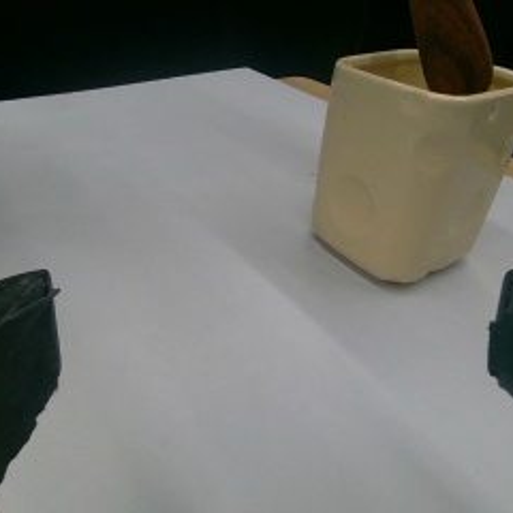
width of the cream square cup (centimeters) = 9.6
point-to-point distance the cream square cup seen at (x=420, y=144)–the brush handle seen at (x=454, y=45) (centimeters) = 5.3
